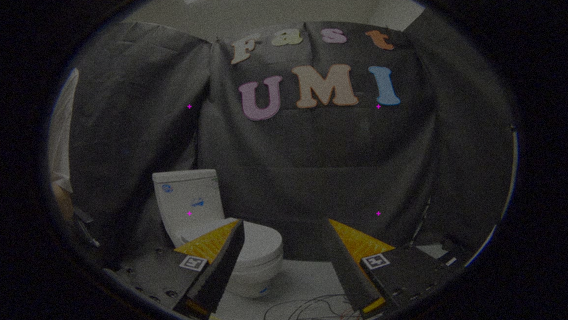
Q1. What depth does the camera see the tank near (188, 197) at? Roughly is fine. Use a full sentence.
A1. The tank near (188, 197) lies at roughly 65 centimeters from the camera.

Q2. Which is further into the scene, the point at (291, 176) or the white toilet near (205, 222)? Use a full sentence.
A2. As for the point at (291, 176) and the white toilet near (205, 222), the farther away is the point at (291, 176).

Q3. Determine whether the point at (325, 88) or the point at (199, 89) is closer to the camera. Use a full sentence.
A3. Between the point at (199, 89) and the point at (325, 88), the nearer to the camera turns out to be the point at (325, 88).

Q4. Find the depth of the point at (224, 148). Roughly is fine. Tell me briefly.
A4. The depth of the point at (224, 148) is 102 centimeters.

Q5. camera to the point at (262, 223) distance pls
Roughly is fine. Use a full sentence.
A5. Along the camera's viewing axis, the point at (262, 223) is 96 centimeters out.

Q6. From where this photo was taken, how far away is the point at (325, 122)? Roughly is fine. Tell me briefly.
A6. The depth of the point at (325, 122) is 82 centimeters.

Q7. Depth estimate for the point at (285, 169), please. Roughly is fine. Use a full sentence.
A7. Measured from the camera, the point at (285, 169) is 91 centimeters away.

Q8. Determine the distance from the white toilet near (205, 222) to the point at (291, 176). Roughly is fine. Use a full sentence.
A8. The distance of the white toilet near (205, 222) from the point at (291, 176) is about 56 centimeters.

